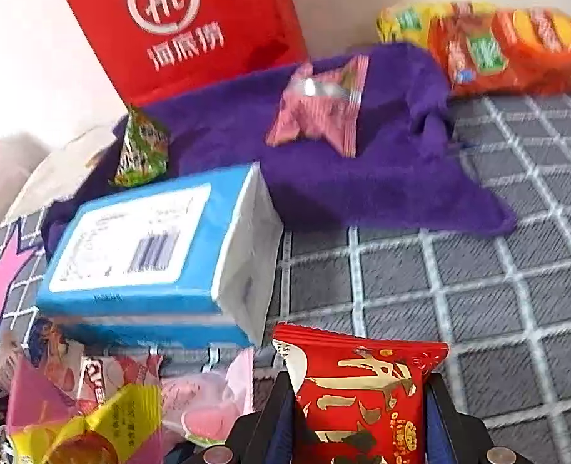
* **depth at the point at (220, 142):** 37.3 cm.
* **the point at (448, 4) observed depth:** 37.0 cm.
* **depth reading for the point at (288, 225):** 25.1 cm.
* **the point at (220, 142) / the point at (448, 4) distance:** 30.5 cm.
